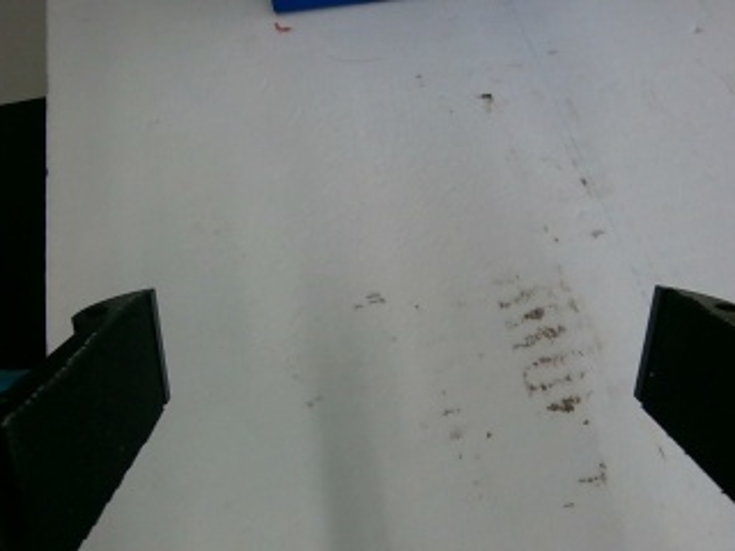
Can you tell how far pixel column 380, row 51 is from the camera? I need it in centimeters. 31.1
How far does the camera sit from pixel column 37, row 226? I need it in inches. 13.3
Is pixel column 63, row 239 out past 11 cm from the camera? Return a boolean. True
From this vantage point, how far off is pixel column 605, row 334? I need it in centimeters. 25.5
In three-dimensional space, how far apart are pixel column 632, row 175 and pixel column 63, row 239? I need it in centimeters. 31.6
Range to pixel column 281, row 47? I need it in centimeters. 30.9
